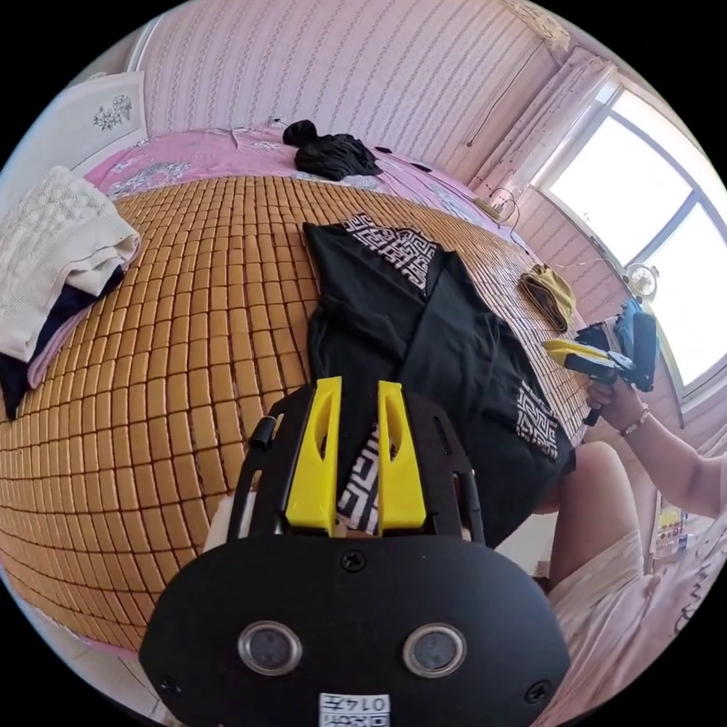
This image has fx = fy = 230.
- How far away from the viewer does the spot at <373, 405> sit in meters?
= 0.245
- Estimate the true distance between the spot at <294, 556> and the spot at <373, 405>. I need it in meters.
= 0.205
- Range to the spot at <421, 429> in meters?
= 0.088
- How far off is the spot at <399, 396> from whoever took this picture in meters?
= 0.106
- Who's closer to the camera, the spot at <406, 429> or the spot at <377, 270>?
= spot at <406, 429>
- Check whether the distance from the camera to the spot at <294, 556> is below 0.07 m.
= Yep.
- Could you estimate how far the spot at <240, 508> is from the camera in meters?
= 0.058
